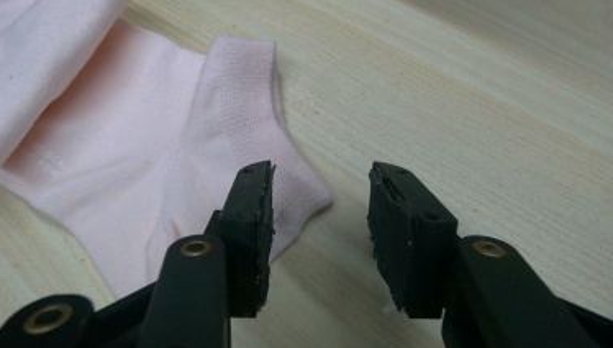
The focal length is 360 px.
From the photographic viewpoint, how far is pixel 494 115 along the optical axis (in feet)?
0.417

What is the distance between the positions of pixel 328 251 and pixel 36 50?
0.123 metres

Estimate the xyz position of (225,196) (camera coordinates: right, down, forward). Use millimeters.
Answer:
(-23, 6, 101)

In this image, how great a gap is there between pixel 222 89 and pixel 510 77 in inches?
4.11

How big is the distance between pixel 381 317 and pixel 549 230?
5.9 cm

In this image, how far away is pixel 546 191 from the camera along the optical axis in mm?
117

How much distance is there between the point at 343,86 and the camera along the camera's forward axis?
0.442 feet

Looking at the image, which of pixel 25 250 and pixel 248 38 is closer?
pixel 25 250

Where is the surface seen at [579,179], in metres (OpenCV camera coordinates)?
(0.088, 0.002, 0.118)

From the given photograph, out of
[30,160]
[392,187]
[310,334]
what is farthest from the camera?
[30,160]

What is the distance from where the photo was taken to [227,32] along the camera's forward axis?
14.7 centimetres

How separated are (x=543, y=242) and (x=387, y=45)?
87 millimetres

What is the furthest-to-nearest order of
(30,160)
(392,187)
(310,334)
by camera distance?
(30,160) > (310,334) > (392,187)

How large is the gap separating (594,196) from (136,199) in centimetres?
14.9

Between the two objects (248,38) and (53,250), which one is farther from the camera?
(248,38)

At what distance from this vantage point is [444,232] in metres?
0.069

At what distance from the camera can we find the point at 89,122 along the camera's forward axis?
0.130 metres

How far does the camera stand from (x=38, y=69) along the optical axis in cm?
11.8

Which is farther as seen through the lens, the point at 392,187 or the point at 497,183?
the point at 497,183

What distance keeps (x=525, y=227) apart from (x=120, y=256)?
0.129 meters

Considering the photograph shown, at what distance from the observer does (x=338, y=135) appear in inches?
5.02

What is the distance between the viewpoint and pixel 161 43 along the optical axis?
0.472ft

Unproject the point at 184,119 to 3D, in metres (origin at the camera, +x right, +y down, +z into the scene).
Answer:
(-0.045, -0.020, 0.129)
